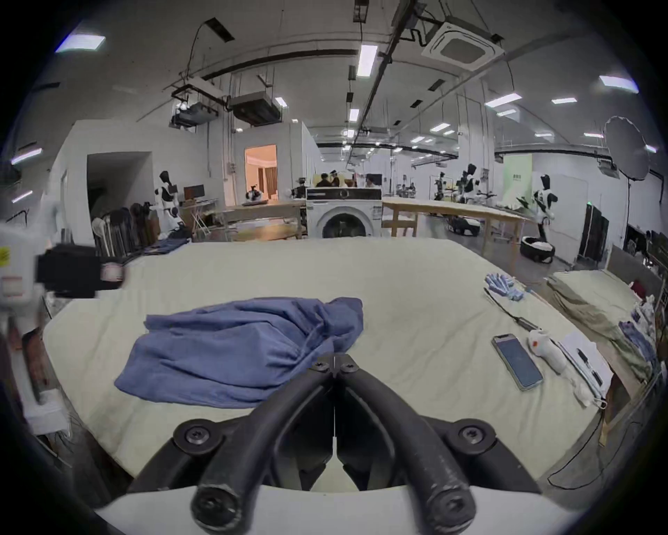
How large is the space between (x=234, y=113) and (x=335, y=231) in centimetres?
523.4

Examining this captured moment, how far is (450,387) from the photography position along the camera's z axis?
24.1 cm

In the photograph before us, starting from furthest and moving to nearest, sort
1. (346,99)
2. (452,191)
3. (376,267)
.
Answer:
(346,99), (452,191), (376,267)

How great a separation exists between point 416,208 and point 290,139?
5588 millimetres

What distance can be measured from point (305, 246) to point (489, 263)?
0.897 meters

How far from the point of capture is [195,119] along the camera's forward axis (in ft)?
11.966

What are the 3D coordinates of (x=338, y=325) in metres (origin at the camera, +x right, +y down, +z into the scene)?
(0.007, 0.098, 0.327)

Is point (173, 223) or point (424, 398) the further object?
point (173, 223)

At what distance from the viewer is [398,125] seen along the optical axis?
642.7 cm

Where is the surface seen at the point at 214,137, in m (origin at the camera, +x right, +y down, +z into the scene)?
(-3.641, -3.980, 4.460)

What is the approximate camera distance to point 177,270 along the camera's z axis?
678 millimetres

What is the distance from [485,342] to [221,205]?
6594mm

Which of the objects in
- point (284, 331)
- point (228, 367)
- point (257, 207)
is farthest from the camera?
point (257, 207)

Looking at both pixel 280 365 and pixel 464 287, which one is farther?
pixel 464 287

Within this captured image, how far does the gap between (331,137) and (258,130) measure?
311.5 cm

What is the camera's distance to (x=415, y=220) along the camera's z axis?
238.8cm

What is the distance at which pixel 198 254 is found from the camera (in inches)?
34.80

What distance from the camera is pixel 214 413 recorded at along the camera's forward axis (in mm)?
200

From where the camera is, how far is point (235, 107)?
3.638 meters

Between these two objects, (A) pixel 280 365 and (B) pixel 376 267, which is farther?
(B) pixel 376 267

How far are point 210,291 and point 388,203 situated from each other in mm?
1338

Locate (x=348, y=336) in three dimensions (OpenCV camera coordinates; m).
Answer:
(0.024, 0.120, 0.332)

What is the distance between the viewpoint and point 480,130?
4.122m
